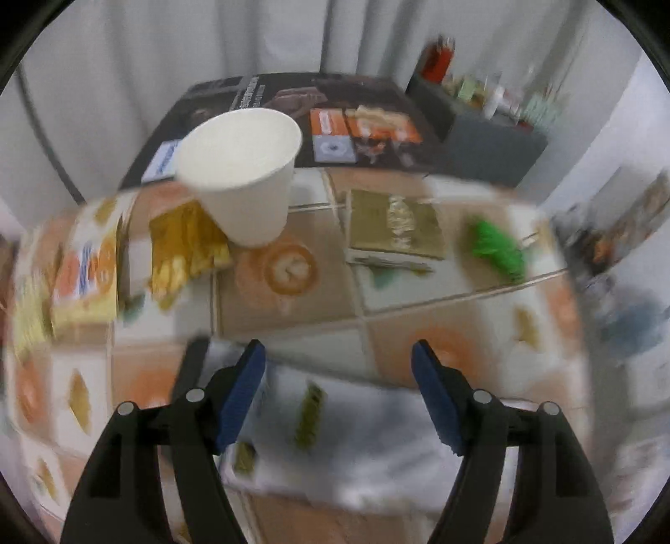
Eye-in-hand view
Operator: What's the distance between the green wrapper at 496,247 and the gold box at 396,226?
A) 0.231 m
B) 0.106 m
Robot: B
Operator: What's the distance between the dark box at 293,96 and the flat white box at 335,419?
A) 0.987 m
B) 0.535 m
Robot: B
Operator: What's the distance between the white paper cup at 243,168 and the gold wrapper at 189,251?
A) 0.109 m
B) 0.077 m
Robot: B
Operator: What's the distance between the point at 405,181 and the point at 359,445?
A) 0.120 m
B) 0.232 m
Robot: B
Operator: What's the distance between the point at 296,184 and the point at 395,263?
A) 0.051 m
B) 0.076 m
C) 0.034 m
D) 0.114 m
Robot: D
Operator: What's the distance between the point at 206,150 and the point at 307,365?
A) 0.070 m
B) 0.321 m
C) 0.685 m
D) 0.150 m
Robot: D
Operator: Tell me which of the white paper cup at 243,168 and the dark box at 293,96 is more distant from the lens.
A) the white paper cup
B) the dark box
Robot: B
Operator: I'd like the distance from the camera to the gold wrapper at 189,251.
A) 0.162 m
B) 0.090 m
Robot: A
